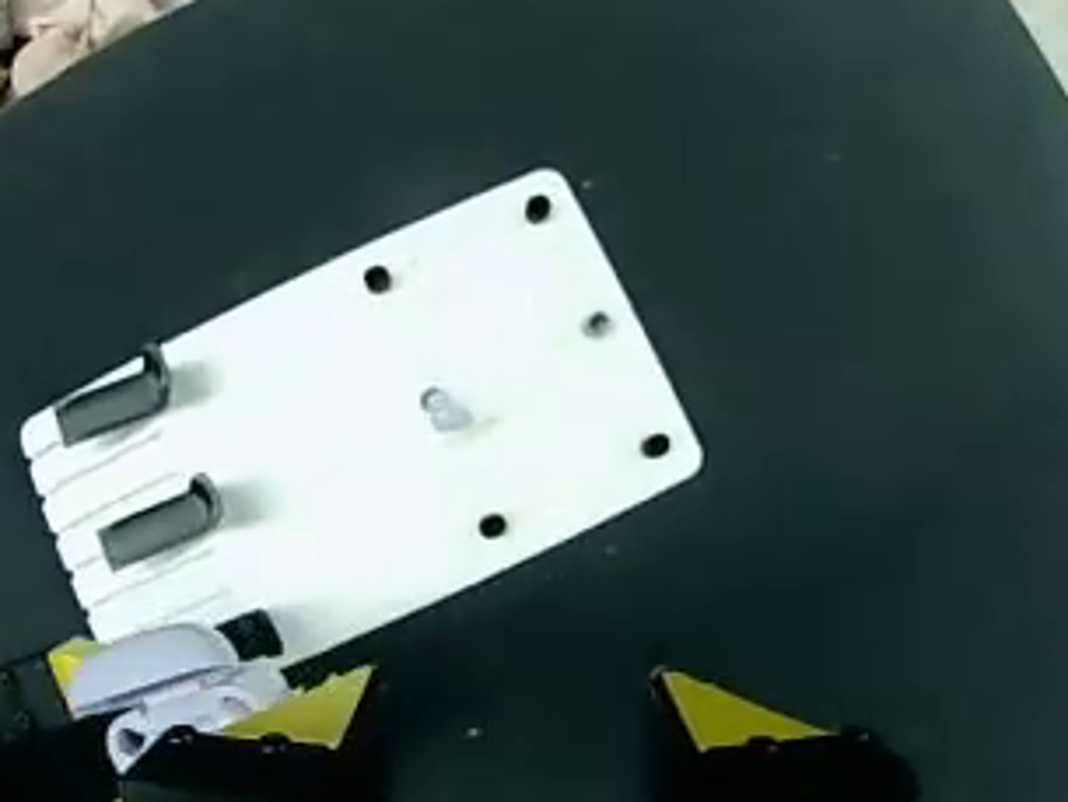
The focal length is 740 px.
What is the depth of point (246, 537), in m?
0.314
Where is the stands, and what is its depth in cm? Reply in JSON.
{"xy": [159, 523], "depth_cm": 28.8}
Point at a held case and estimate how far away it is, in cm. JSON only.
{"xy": [159, 681], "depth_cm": 15.4}
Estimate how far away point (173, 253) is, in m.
0.335
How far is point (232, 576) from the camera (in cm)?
31.1
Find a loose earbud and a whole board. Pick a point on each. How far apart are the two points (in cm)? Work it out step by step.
Loose earbud: pixel (435, 408), depth ≈ 29.5 cm
Whole board: pixel (541, 341), depth ≈ 33.2 cm
Difference in the image plane ≈ 5.2 cm
Depth difference = 33.2 − 29.5 = 3.7 cm
Total distance = √(difference in the image plane² + depth difference²) = √(5.2² + 3.7²) = 6.4 cm
